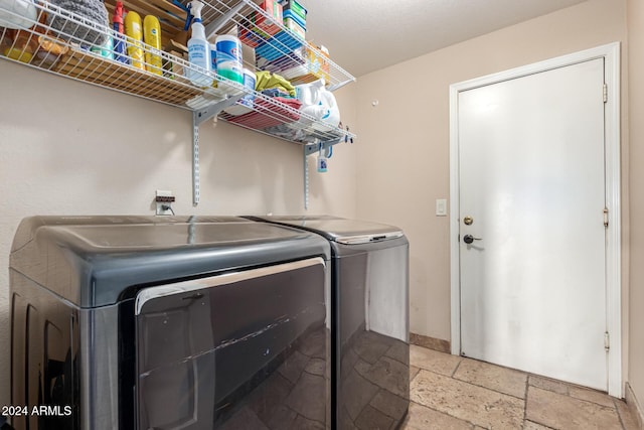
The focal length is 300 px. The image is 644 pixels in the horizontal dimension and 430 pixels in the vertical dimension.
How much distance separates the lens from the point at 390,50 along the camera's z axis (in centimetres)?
232

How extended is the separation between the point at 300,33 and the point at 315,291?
1.24 meters

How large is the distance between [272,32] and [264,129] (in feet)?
1.68

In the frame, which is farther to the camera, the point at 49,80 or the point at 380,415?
the point at 380,415

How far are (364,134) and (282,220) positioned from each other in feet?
5.25

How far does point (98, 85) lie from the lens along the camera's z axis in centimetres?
116

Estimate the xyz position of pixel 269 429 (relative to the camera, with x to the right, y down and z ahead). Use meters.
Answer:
(-0.14, 0.58, 0.82)

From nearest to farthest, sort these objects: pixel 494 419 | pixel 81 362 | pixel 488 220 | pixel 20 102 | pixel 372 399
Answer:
pixel 81 362 → pixel 20 102 → pixel 372 399 → pixel 494 419 → pixel 488 220

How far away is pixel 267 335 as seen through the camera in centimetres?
81

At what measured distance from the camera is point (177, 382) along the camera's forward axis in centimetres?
62

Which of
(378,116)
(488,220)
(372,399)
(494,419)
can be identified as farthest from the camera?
(378,116)

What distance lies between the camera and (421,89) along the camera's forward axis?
2438 mm

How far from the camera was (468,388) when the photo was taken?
1879 millimetres

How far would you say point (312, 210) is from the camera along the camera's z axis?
2.26 m

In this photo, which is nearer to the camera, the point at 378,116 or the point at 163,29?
the point at 163,29

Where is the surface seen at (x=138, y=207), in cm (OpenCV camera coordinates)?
(-78, -3, 127)

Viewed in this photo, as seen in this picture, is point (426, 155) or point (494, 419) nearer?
point (494, 419)

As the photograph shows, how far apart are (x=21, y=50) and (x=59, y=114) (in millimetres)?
208

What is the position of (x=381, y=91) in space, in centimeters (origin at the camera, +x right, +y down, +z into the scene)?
(52, -108, 264)

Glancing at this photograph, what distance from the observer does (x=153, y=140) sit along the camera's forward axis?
4.37 feet

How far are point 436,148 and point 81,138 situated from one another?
2.20m

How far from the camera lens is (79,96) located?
3.69 ft

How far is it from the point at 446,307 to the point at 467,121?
143 centimetres
